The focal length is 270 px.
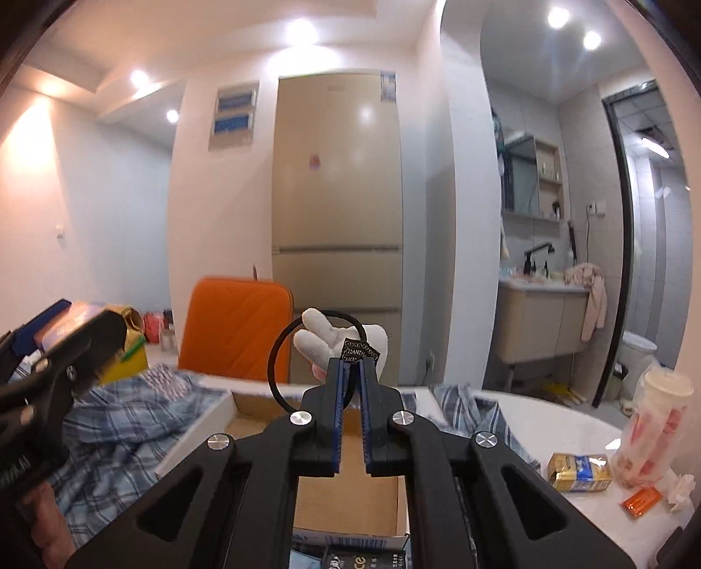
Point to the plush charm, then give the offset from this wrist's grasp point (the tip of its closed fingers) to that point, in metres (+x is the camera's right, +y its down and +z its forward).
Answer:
[322,339], offset (-0.015, -0.014, 0.003)

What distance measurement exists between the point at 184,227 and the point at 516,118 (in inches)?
96.16

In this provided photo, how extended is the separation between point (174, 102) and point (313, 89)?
6.085ft

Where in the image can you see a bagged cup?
(653, 429)

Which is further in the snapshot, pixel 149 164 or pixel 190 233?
pixel 149 164

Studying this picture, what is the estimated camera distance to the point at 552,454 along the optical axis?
0.237 m

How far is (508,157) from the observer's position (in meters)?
1.401

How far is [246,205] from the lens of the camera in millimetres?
1475

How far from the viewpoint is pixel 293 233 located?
3.334ft

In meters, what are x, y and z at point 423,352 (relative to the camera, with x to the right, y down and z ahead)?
(0.440, 0.350, 1.567)

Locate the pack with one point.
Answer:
(129,317)

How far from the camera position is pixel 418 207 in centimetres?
151.0

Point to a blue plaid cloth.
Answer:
(123, 420)

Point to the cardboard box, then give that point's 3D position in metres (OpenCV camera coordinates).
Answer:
[351, 495], at (0.001, 0.210, 0.226)

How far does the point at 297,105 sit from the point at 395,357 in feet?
3.822

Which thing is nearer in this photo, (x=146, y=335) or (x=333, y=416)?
(x=333, y=416)

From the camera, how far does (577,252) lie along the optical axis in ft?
4.660

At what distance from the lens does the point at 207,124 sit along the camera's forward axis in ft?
4.452

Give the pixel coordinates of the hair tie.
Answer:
(271, 368)

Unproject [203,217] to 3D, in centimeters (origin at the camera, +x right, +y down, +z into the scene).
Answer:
(-93.2, -49.4, 148.3)

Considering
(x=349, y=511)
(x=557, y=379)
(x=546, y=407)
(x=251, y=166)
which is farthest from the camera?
(x=557, y=379)

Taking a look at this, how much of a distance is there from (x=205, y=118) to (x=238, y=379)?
1.778m

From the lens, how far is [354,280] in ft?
3.454
